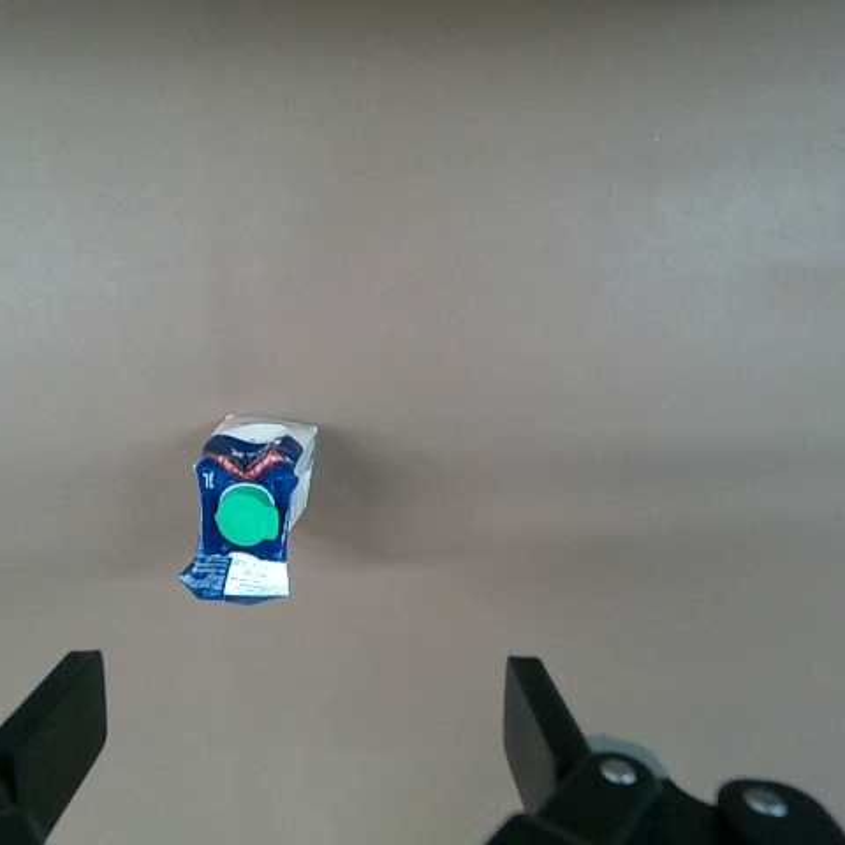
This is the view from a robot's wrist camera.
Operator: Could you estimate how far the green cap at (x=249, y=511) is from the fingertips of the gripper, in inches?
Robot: I'd put it at 8.4 in.
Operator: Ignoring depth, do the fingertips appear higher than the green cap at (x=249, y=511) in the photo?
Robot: No.
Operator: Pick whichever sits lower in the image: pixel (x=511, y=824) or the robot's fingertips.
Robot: In the image, pixel (x=511, y=824) appears lower than the robot's fingertips.
